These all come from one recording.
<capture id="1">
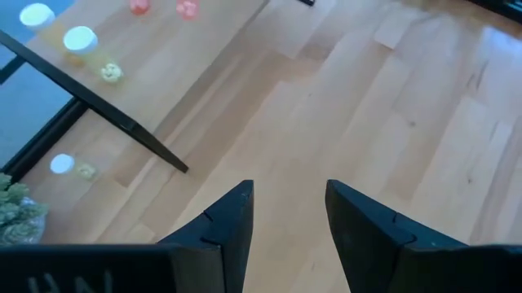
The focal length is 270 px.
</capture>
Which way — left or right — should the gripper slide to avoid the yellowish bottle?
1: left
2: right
2: right
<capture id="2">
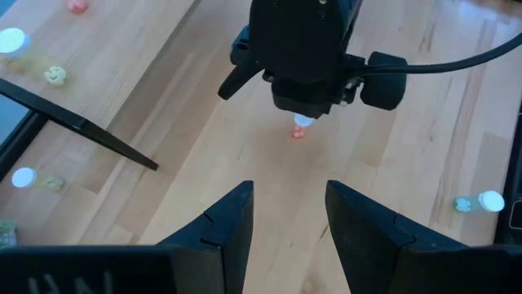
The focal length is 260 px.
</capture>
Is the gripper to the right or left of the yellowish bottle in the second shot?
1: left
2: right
2: right
